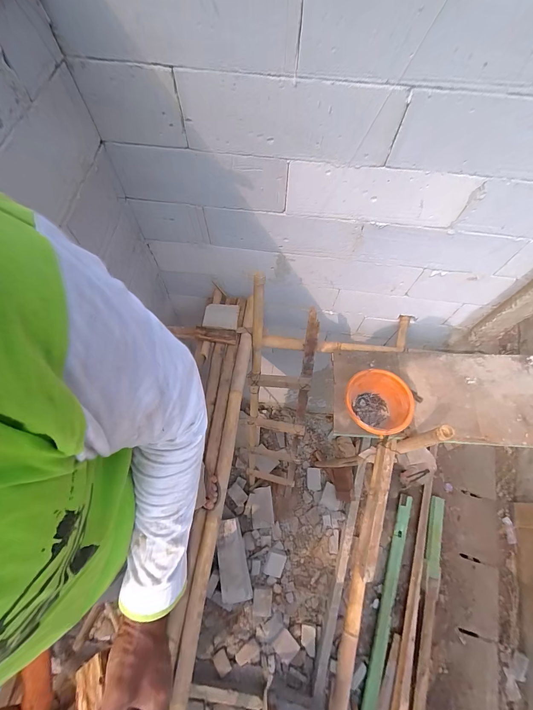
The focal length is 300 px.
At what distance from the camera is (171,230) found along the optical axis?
4.368 feet

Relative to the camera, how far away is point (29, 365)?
11.1cm

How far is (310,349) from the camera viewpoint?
4.945 feet

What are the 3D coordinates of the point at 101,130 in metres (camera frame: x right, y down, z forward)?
(-0.540, -0.735, 0.989)

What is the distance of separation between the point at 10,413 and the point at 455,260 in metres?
1.56

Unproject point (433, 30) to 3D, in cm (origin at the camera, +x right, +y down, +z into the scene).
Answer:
(37.6, -73.2, 68.2)

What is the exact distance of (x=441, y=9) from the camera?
650 mm

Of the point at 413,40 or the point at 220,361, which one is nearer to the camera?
the point at 413,40

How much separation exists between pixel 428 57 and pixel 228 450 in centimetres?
140.0

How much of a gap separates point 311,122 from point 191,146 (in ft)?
1.27

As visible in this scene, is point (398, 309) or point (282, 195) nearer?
point (282, 195)

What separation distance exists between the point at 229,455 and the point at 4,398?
1.29m

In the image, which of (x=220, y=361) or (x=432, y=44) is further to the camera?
(x=220, y=361)

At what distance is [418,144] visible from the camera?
0.90 meters

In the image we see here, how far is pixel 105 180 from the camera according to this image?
112.8cm

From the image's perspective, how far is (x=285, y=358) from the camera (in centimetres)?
244.0

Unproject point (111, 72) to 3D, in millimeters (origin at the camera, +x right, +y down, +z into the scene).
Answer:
(-437, -793, 848)

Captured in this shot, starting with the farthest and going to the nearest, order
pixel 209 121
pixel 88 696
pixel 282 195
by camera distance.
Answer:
pixel 282 195 → pixel 209 121 → pixel 88 696

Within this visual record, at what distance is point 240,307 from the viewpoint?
1593 millimetres

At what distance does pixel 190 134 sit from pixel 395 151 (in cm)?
63.6

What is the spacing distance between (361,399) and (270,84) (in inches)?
46.15

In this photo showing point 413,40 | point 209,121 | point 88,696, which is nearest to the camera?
point 88,696

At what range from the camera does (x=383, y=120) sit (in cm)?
84.5
